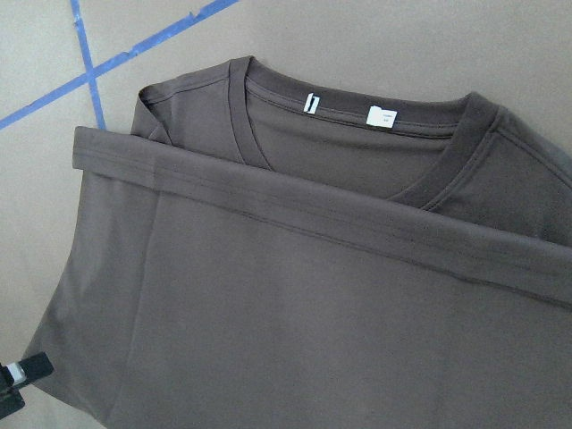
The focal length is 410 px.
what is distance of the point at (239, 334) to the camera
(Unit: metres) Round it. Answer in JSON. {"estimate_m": 0.35}
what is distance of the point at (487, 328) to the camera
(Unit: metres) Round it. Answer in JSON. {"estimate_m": 0.27}
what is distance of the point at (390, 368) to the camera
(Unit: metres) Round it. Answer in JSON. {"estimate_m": 0.30}
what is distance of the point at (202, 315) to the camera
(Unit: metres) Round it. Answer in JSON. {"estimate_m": 0.36}
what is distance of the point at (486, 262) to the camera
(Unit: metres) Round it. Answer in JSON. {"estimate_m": 0.27}
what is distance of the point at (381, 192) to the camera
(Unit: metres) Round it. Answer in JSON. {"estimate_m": 0.29}
